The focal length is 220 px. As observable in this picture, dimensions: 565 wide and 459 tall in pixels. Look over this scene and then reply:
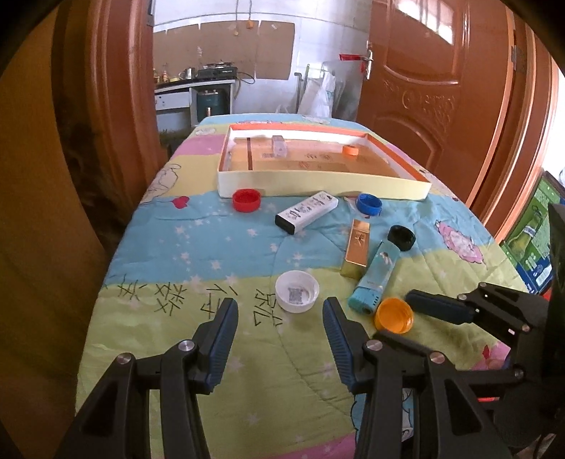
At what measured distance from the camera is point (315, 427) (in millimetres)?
84

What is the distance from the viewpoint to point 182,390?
1.92 inches

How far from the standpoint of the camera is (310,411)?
92 mm

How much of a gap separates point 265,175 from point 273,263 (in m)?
0.104

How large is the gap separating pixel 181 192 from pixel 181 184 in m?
0.017

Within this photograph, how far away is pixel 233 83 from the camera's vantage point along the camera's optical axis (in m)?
1.353

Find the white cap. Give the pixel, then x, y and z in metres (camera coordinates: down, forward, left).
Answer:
(297,291), at (0.044, 0.154, -0.011)

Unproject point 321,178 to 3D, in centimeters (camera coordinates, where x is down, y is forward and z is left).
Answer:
(-5.9, 24.4, -4.4)

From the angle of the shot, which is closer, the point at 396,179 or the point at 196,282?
the point at 196,282

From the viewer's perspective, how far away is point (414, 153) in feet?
2.388

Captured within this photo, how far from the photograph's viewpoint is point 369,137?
428 mm

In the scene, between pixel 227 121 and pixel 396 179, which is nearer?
pixel 396 179

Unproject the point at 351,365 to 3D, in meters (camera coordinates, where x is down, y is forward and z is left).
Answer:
(0.049, 0.066, -0.025)

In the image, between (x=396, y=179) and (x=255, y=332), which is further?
(x=396, y=179)

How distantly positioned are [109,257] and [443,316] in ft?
1.025

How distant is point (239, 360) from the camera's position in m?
0.113

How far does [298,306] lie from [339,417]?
7.9cm

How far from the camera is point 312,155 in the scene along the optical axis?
345 millimetres

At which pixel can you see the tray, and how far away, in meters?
(320, 183), 0.249 meters
